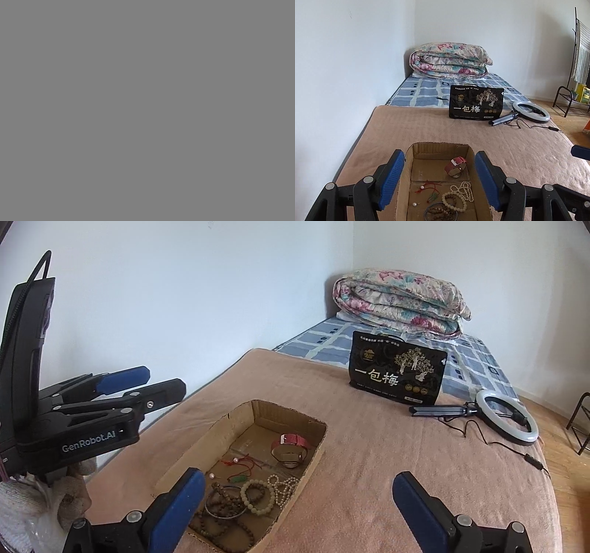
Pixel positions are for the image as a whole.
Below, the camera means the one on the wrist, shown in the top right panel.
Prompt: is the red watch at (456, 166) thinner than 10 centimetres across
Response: yep

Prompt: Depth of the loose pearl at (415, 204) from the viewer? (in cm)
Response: 26.3 centimetres

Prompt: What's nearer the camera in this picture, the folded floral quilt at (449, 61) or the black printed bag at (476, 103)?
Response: the black printed bag

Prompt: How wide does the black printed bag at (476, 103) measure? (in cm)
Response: 14.8 centimetres

